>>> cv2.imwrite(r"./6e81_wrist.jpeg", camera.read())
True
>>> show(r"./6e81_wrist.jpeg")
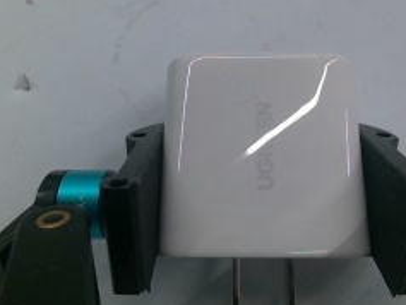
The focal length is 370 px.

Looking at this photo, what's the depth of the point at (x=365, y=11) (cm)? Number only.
12.5
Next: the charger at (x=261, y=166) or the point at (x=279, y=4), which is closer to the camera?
charger at (x=261, y=166)
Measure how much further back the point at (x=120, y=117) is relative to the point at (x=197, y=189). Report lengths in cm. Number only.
4.3
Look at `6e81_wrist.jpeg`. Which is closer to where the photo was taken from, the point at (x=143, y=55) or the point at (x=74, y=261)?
point at (x=74, y=261)
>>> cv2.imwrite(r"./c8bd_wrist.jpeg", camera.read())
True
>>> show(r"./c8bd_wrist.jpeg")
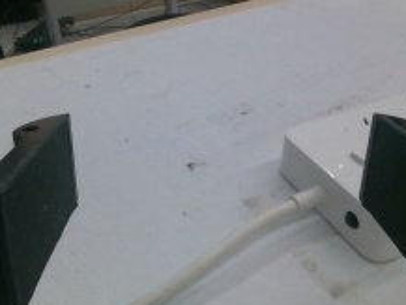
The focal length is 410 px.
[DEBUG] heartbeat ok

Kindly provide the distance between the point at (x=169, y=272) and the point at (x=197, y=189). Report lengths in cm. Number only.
6.2
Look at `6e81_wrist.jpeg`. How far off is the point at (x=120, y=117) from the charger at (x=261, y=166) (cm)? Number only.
5.9
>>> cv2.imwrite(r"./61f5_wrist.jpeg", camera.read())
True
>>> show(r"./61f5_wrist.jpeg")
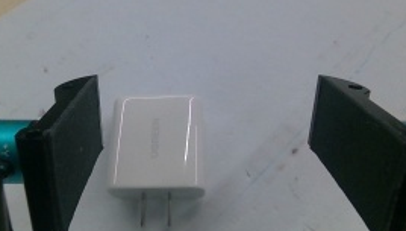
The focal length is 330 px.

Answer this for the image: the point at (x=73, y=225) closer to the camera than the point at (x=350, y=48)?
Yes
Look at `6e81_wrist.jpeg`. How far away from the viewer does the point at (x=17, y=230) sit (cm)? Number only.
6.4
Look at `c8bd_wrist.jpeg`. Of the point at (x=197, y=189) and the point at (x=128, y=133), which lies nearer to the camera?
point at (x=197, y=189)
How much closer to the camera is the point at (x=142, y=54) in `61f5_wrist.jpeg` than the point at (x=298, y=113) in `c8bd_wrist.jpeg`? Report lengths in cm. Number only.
10.6
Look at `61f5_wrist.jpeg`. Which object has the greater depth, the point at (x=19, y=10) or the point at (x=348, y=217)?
point at (x=19, y=10)
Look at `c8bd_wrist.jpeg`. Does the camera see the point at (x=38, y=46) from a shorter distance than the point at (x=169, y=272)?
No
